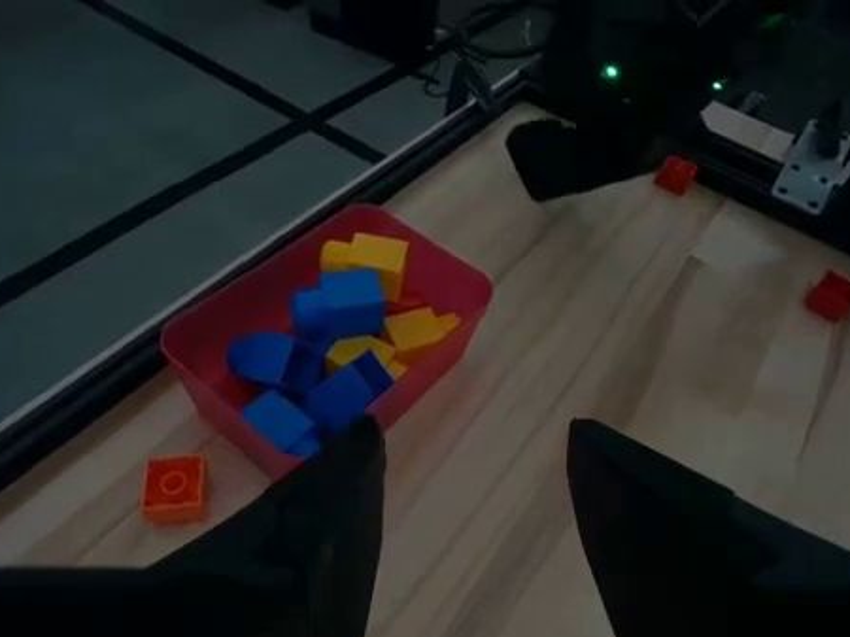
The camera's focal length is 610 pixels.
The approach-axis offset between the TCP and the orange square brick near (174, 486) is 204 mm.
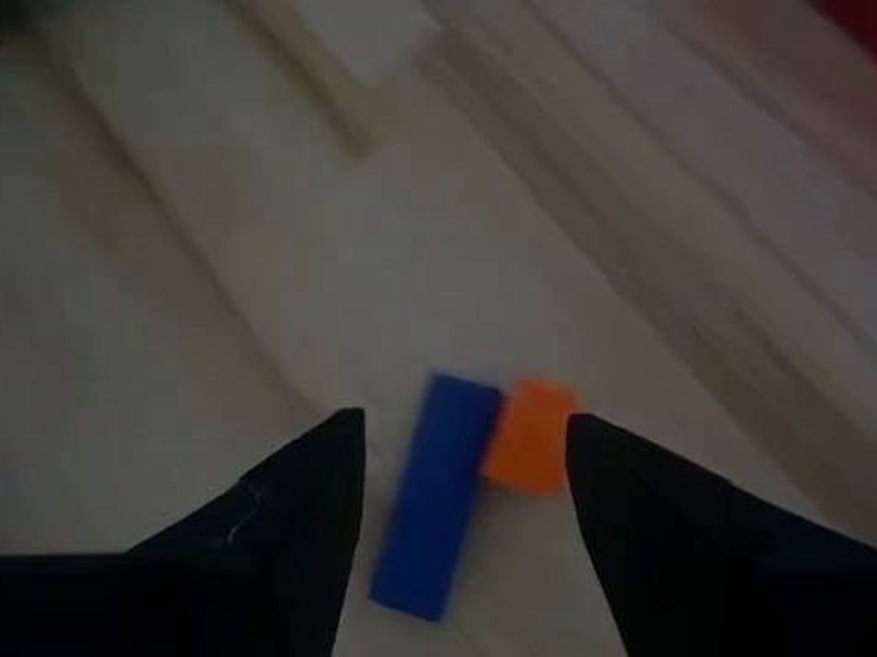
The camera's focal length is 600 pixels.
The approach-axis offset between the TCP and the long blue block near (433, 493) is 62 mm.
